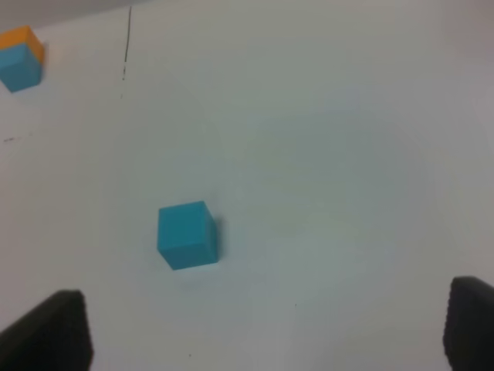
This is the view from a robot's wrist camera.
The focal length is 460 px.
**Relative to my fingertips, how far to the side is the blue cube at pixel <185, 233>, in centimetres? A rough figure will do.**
Left by 5 centimetres

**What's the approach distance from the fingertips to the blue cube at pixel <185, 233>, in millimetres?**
248 millimetres

